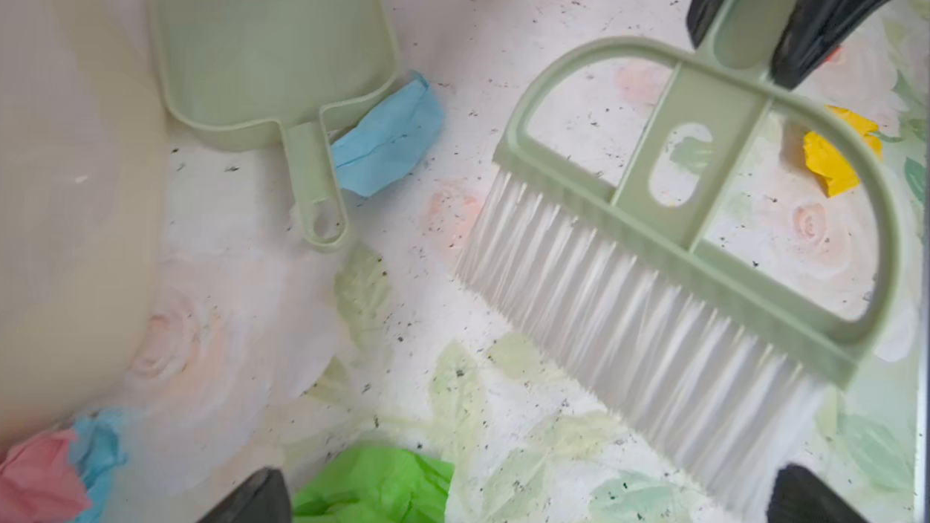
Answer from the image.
Compared with the light blue scrap, the jaws are further to the right in the image.
Increasing the gripper's distance from the dustpan requires a lateral move to the right.
